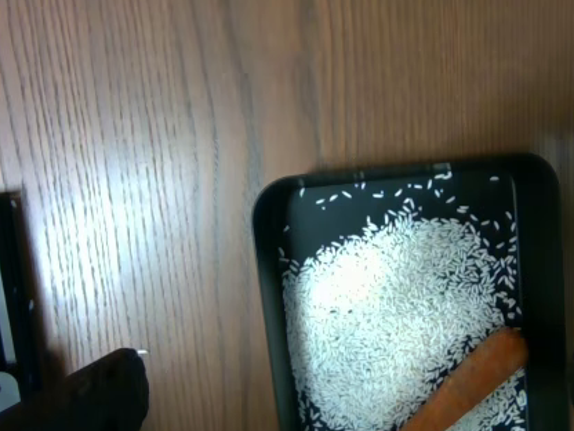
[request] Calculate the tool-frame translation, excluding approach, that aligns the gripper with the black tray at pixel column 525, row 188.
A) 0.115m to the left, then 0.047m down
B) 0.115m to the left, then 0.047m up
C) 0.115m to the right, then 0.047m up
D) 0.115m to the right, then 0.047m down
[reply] D) 0.115m to the right, then 0.047m down
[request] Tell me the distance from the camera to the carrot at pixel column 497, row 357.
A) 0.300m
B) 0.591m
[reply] A) 0.300m
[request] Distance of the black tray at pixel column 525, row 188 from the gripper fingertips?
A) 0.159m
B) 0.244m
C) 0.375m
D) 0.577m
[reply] B) 0.244m
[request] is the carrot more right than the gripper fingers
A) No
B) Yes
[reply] B) Yes
